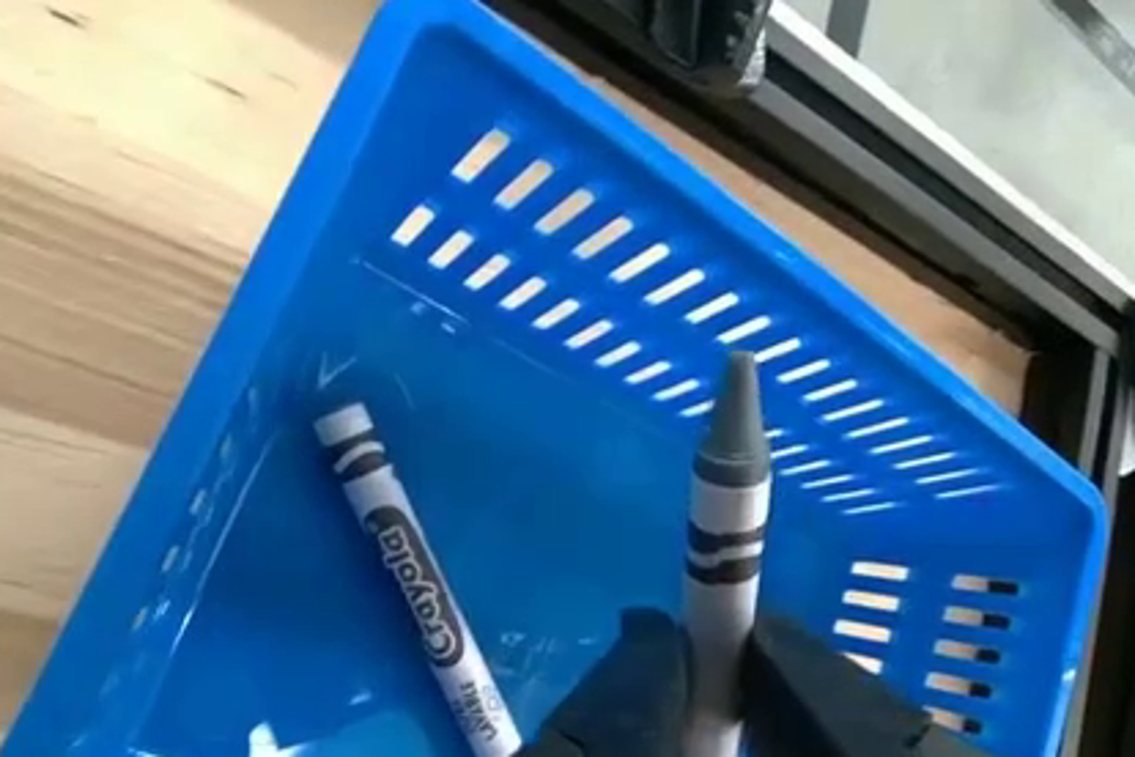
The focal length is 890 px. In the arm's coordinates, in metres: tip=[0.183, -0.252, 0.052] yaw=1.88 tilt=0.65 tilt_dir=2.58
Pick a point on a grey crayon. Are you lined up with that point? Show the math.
Grey crayon: at (722, 522)
Going straight down, the gripper lands at: (522, 603)
Error right in the image ≈ -0.010 m (measured in the arm's xy plane; from this camera angle, the point appears right of the landing spot)
Error up in the image ≈ 0.015 m
Image right, in the arm's axes = (cos(yaw), sin(yaw)) = (cos(1.88), sin(1.88)) = (-0.304, 0.953)
Image up, in the arm's axes = (-sin(yaw), cos(yaw)) = (-0.953, -0.304)
Move = error right × image right + error up × image up = -0.010 × (-0.304, 0.953) + 0.015 × (-0.953, -0.304) = (-0.011, -0.014) m
Target = tip + move = (0.183, -0.252) + (-0.011, -0.014) = (0.172, -0.266) m
Length of the move = √((-0.011)² + (-0.014)²) = 0.018 m
Lined up (within 0.02 m)? 0.018 < 0.02, so yes
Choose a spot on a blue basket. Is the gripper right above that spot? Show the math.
Blue basket: at (897, 495)
Going straight down, the gripper lands at: (522, 603)
Error right in the image ≈ 0.076 m
Error up in the image ≈ 0.021 m
Image right, in the arm's axes = (cos(yaw), sin(yaw)) = (cos(1.88), sin(1.88)) = (-0.304, 0.953)
Image up, in the arm's axes = (-sin(yaw), cos(yaw)) = (-0.953, -0.304)
Move = error right × image right + error up × image up = 0.076 × (-0.304, 0.953) + 0.021 × (-0.953, -0.304) = (-0.043, 0.066) m
Target = tip + move = (0.183, -0.252) + (-0.043, 0.066) = (0.140, -0.186) m
Length of the move = √((-0.043)² + 0.066²) = 0.079 m
Lined up (within 0.02 m)? 0.079 ≥ 0.02, so no
